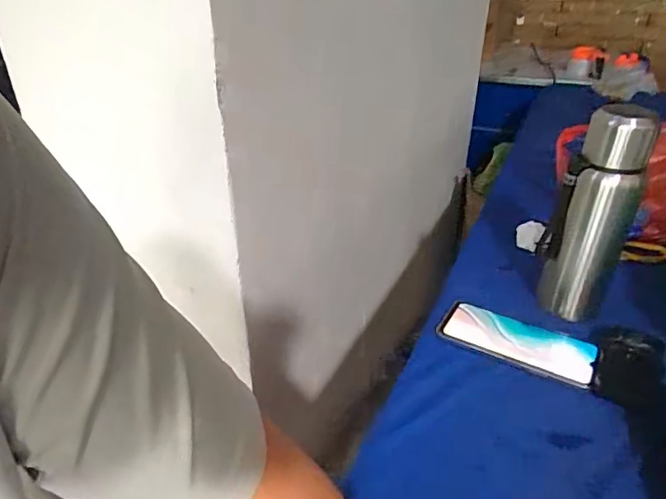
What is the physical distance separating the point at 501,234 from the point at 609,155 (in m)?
0.291

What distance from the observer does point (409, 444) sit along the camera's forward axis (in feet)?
1.454

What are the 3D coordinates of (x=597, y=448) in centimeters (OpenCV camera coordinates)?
(23.2, 17.6, 45.4)

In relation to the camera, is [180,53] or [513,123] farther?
[513,123]

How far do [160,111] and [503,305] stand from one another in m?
0.486

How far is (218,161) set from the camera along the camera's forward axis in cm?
62.7

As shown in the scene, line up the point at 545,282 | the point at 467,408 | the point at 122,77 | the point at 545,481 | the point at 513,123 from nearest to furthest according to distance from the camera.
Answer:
the point at 545,481 → the point at 467,408 → the point at 122,77 → the point at 545,282 → the point at 513,123

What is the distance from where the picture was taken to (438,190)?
1.400m

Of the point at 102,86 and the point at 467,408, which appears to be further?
the point at 102,86

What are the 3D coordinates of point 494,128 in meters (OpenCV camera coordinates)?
(0.568, -0.432, 1.799)

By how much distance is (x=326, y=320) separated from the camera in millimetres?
981

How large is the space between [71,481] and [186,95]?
454mm

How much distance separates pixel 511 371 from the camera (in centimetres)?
53.9

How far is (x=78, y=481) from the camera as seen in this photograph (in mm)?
197

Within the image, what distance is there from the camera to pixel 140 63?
0.531 metres

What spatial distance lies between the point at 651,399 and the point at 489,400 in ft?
0.472

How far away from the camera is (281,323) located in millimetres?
967

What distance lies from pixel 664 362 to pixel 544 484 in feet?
0.640

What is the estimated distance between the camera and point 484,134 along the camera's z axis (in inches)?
72.06

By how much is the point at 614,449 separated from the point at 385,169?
0.788m

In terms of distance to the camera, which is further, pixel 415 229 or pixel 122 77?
pixel 415 229

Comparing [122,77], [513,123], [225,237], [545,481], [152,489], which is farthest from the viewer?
[513,123]

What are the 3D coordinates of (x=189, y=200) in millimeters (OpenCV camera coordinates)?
(-194, -67, 659)
